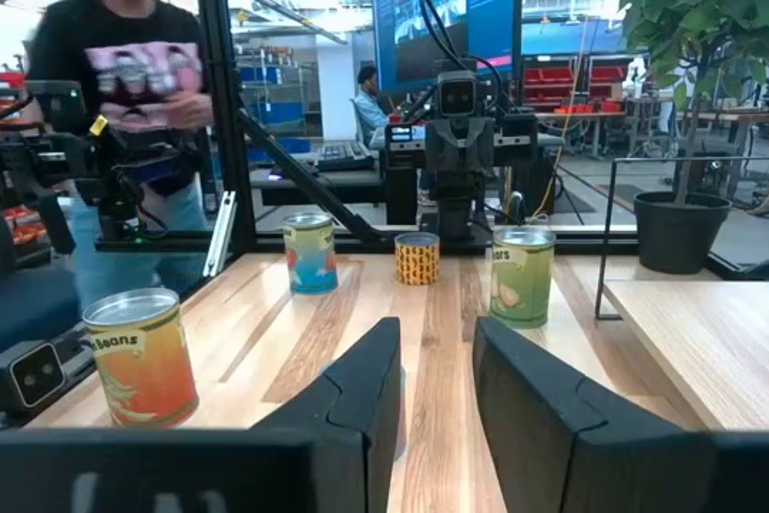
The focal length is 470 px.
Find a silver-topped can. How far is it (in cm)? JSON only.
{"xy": [308, 225], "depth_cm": 59.7}
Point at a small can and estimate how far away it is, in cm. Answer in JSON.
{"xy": [134, 322], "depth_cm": 33.5}
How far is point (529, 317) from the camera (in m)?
0.51
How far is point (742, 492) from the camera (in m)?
0.04
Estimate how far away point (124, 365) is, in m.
0.34
